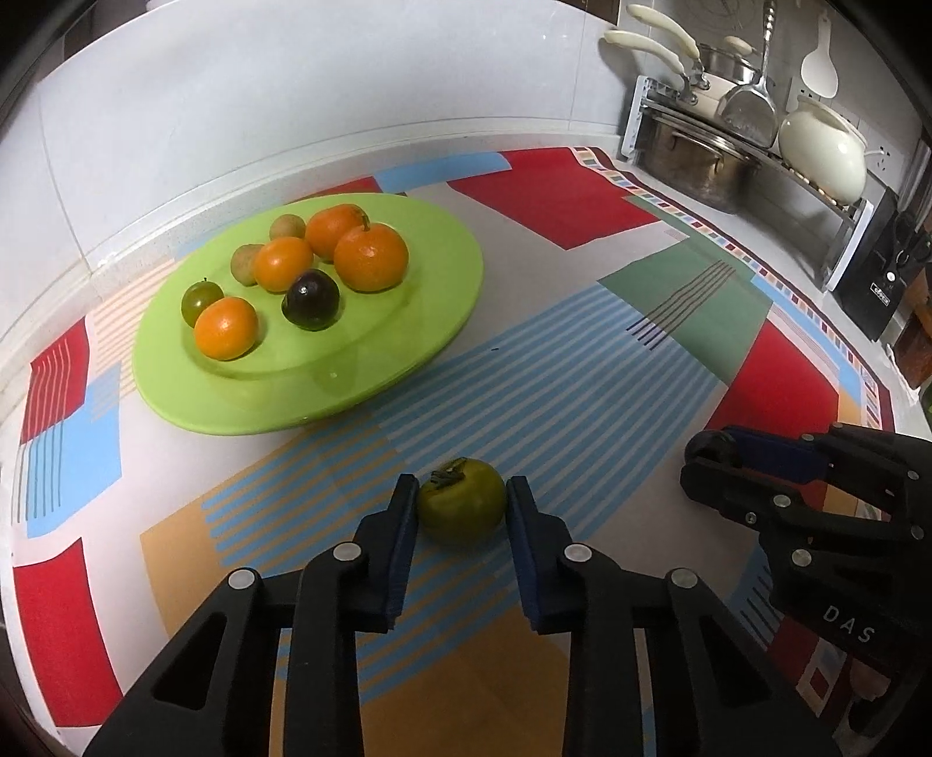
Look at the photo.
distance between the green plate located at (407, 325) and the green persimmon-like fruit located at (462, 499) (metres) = 0.092
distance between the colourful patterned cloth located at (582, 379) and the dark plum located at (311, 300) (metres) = 0.134
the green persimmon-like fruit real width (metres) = 0.027
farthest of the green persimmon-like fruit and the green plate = green plate
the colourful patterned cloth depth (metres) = 0.165
